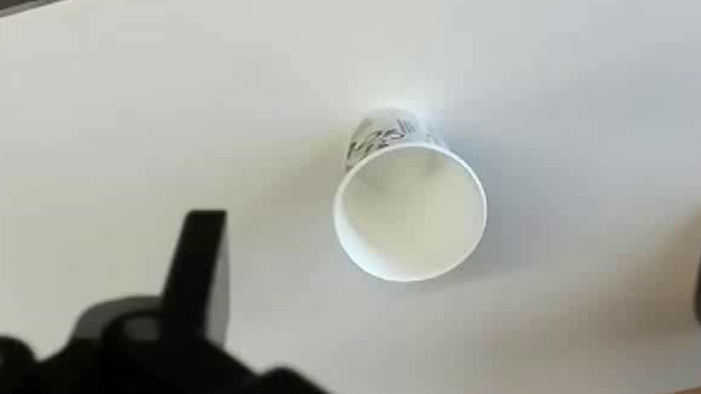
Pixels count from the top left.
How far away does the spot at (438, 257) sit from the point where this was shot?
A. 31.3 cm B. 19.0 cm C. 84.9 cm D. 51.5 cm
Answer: D
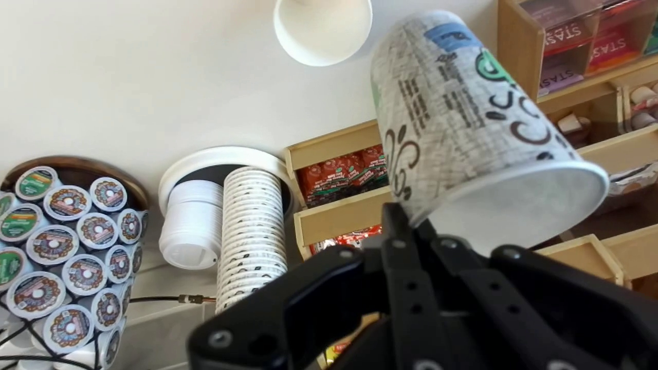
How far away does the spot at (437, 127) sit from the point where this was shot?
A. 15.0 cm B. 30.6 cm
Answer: A
